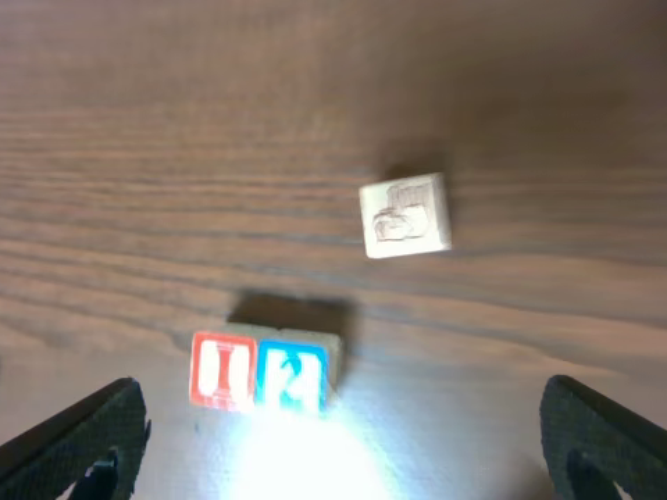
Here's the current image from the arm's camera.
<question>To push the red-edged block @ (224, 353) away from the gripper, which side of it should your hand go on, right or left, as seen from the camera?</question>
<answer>right</answer>
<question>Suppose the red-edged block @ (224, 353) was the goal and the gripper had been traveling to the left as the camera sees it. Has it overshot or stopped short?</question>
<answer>stopped short</answer>
